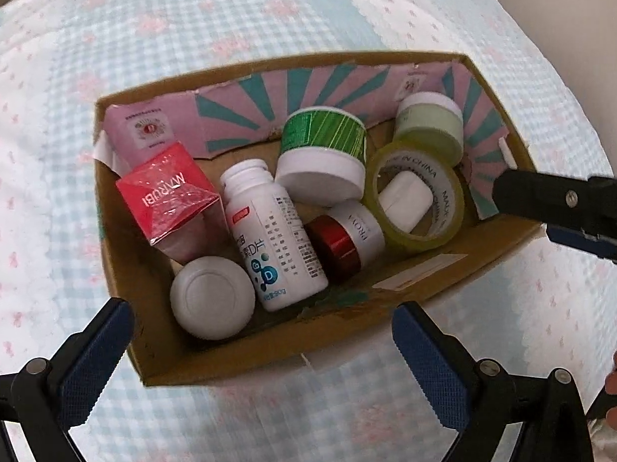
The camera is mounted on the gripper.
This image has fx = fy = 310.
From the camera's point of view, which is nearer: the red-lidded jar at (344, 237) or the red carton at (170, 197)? The red carton
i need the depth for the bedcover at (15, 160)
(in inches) Around 10 in
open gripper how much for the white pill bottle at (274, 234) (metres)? Around 0.05 m
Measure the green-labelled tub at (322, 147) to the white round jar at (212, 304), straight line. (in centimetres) Around 13 cm
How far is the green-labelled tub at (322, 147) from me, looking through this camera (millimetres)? Around 210 mm
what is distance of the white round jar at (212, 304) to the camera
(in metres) Around 0.19 m
